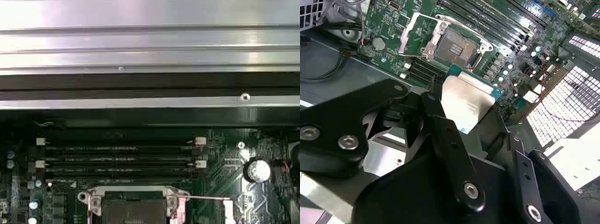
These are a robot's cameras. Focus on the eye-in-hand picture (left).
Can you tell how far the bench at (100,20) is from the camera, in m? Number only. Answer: 0.375
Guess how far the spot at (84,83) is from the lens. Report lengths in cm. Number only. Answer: 19.0
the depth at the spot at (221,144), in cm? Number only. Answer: 33.8
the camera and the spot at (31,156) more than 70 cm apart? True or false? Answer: False
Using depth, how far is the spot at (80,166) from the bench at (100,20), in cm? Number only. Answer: 15.2
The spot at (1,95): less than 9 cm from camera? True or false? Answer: False
